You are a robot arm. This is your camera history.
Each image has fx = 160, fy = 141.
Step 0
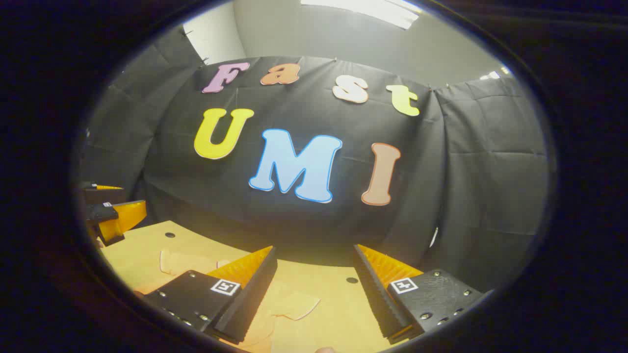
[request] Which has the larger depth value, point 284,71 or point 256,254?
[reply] point 284,71
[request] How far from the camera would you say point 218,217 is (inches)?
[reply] 23
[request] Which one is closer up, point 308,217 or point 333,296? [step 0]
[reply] point 333,296
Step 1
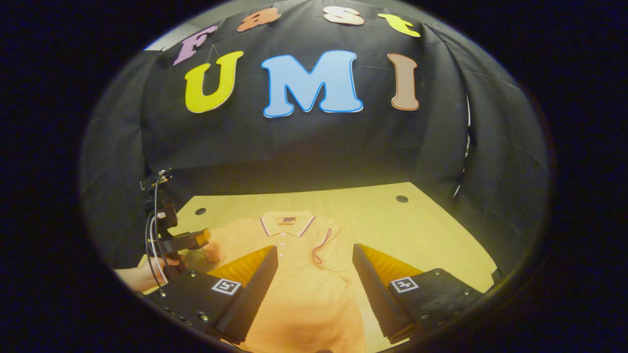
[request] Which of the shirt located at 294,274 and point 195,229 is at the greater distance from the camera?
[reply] point 195,229
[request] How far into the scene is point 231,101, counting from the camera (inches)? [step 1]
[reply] 18
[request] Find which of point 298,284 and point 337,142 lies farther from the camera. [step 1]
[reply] point 337,142
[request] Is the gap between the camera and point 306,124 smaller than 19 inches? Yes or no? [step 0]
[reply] no
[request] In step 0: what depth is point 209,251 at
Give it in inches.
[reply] 20
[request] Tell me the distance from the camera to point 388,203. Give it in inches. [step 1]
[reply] 22
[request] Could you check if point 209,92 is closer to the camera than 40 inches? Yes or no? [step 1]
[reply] yes
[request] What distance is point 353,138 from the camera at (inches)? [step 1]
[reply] 22
